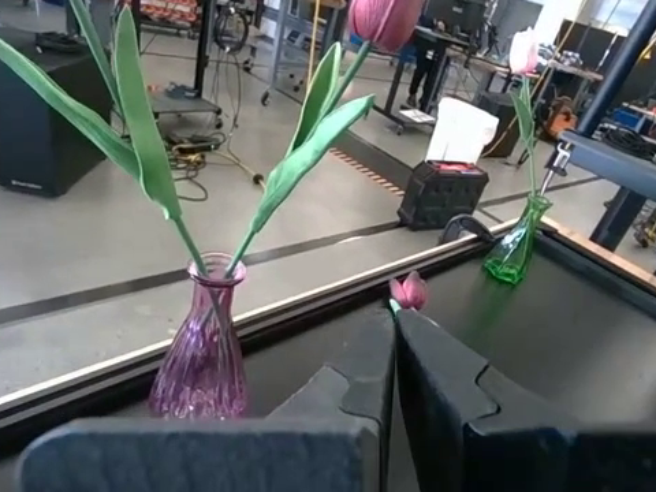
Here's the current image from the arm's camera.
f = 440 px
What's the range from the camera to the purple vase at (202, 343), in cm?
28.9 cm
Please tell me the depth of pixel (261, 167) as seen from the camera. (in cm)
290.2 cm
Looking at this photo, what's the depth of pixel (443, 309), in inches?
21.5 in
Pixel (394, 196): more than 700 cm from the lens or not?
no
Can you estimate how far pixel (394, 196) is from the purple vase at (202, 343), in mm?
2811 mm
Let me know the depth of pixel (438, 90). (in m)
4.561 m
